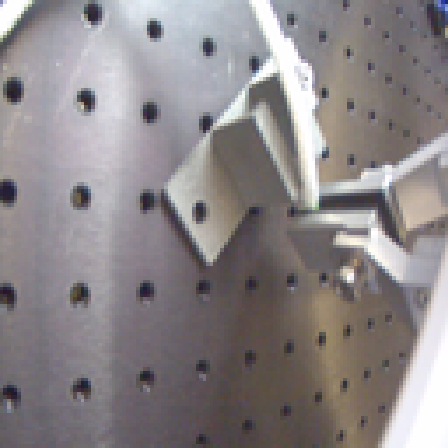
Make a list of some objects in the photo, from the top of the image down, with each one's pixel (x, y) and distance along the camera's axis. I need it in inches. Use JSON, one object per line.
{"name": "gray metal bracket", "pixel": [246, 159], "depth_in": 5.4}
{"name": "gray metal bracket", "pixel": [351, 246], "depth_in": 4.2}
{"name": "silver metal screw", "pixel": [351, 281], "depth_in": 4.1}

